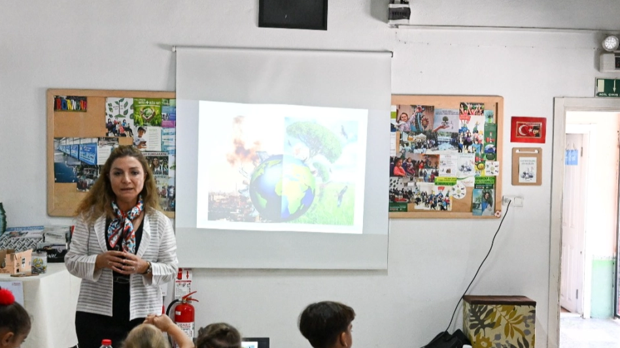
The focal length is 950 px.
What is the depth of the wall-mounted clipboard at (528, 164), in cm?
748.8
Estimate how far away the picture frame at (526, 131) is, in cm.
744.9
